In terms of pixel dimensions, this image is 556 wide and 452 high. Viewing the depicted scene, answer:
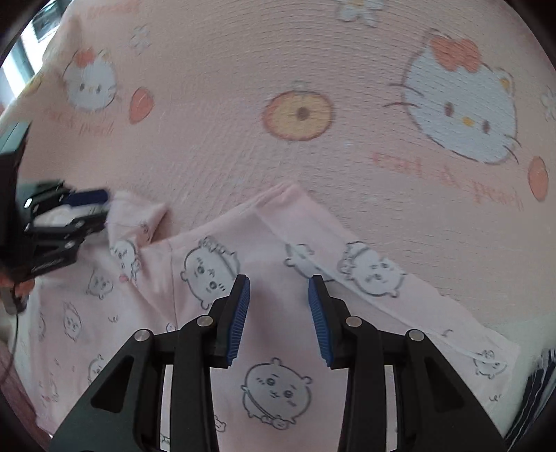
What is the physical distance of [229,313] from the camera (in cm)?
8.0

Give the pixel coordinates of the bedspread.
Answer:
(313,69)

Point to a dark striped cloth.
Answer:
(535, 400)

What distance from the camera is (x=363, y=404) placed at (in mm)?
38

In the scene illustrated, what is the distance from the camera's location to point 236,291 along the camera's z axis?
0.095 metres
